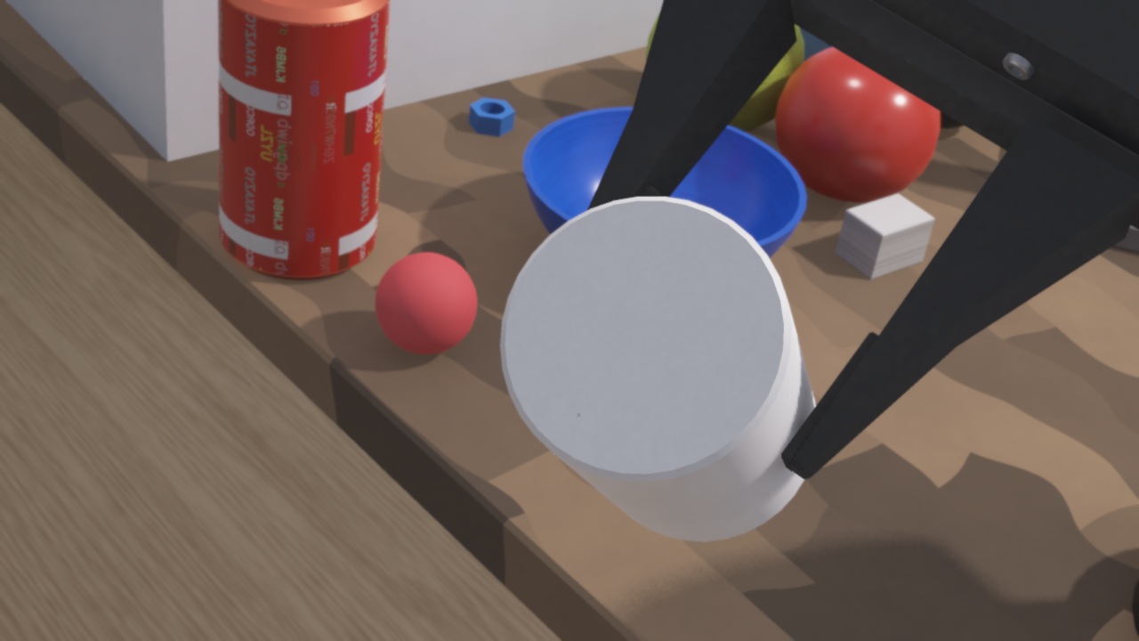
> In this picture, how far from the camera is the ball seen at x=425, y=304?
Approx. 23.9 in
> The block seen at x=884, y=236 or the cylinder seen at x=660, y=365, farther from camera?
The block
> Next: pixel x=504, y=636 or the nut seen at x=491, y=117, which is closer to the camera?
The nut seen at x=491, y=117
